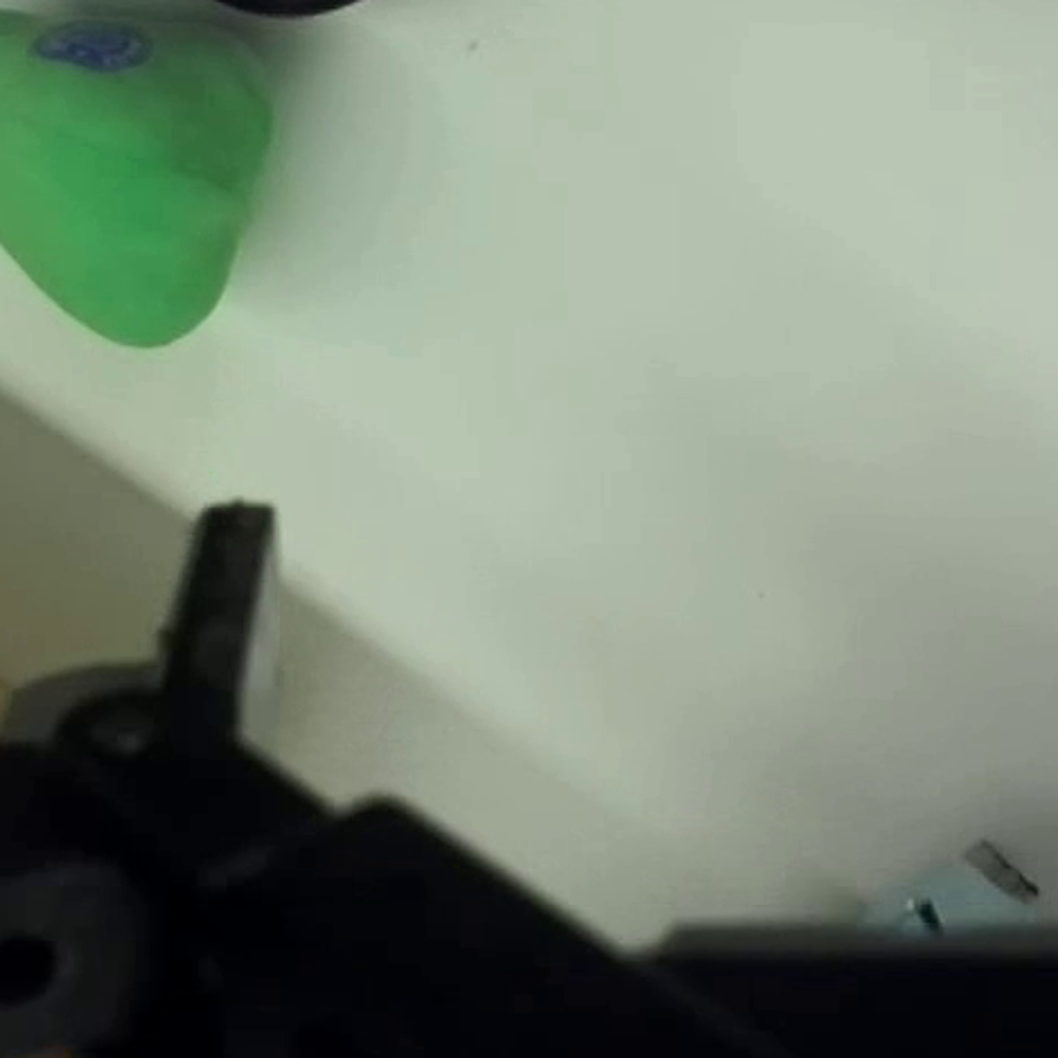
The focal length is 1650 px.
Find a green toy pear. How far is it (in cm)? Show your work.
Location: (93, 163)
Edge pixels: (49, 301), (106, 15)
Size in pixels = √((106 - 49)² + (301 - 15)²) = 292 px
Real size ≈ 6.1 cm
Distance = focal length · real size / size in pixels = 1650 · 6.1 / 292 = 34.5 cm
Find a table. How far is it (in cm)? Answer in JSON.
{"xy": [975, 278], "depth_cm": 37.6}
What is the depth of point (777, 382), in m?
0.385
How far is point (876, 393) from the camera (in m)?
0.383
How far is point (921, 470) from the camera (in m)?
0.385
